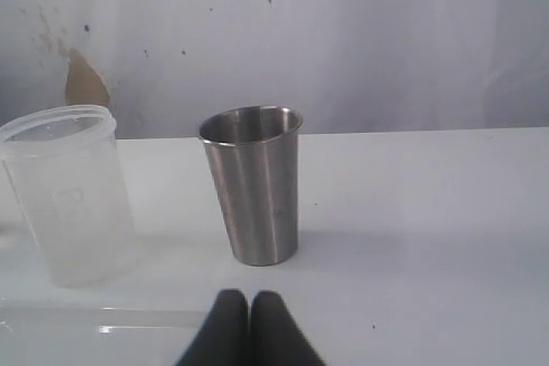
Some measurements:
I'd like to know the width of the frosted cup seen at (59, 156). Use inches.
Around 3.5in across.
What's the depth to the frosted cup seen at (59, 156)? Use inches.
The frosted cup seen at (59, 156) sits about 17.6in away.
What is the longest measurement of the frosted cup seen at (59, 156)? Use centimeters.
I'd guess 16.3cm.
